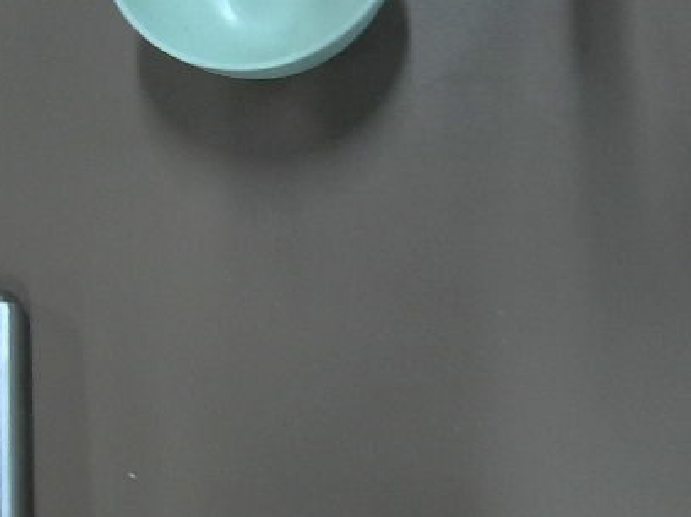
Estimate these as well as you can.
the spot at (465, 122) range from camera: 36 cm
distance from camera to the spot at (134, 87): 39 cm
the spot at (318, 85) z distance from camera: 37 cm
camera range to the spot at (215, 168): 38 cm
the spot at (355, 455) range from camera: 35 cm
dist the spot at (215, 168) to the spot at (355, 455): 15 cm
